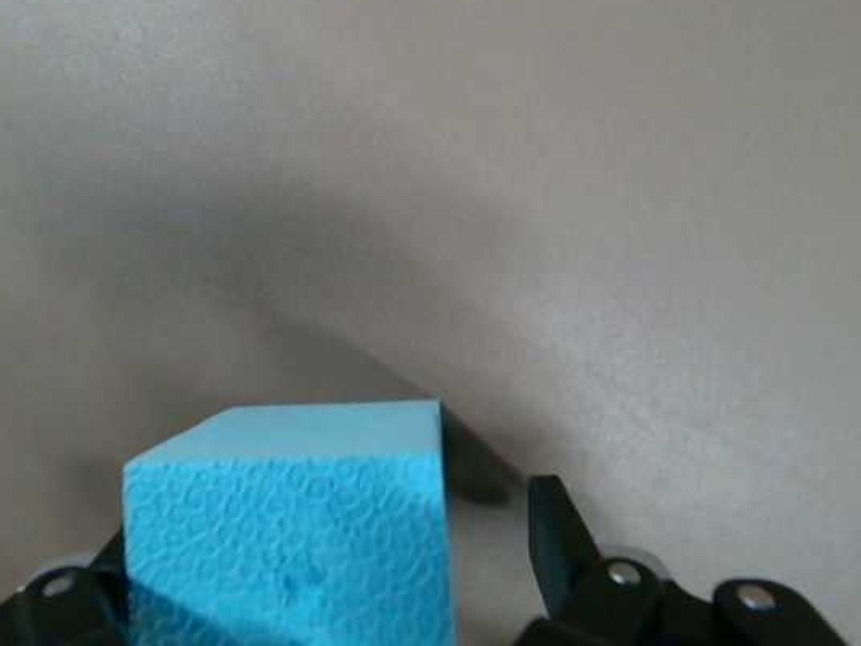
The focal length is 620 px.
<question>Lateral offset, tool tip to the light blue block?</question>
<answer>0.009 metres left</answer>
